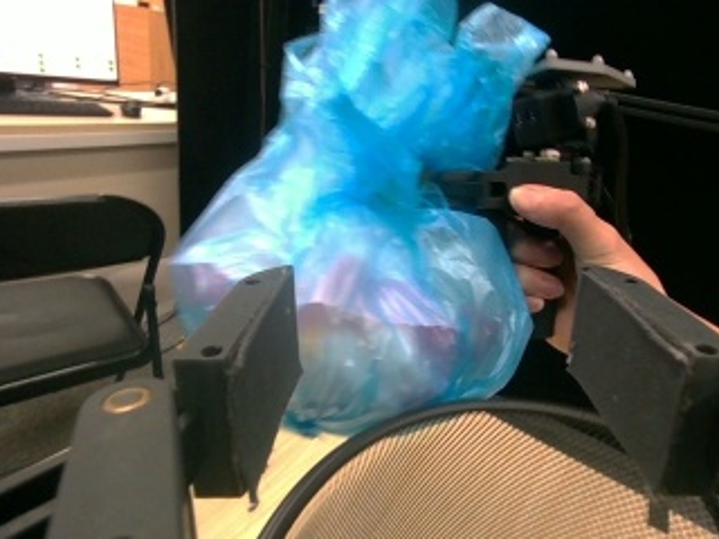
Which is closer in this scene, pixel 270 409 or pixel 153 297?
pixel 270 409

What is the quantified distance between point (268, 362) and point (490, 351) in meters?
0.16

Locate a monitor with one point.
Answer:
(12, 34)

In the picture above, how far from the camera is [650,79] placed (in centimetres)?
100.9

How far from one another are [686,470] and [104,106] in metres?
1.89

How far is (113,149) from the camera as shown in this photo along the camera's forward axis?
59.94 inches

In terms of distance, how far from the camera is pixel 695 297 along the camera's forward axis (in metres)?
1.05

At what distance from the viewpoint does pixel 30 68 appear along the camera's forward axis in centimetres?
153.5

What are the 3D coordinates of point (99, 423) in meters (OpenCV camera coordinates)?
(-0.033, 0.020, 0.064)

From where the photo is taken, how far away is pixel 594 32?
1.06m

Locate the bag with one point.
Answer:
[385,225]

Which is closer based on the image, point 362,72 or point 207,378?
point 207,378

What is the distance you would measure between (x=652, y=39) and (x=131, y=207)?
109.9 centimetres

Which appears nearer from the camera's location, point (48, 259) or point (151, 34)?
point (48, 259)

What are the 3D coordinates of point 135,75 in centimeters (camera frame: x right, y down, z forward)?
(-156.2, -136.3, 350.3)

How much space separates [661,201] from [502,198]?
99.9 cm

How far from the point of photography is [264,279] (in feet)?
0.33

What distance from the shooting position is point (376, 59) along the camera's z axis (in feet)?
0.76

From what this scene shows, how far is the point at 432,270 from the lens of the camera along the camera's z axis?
220mm
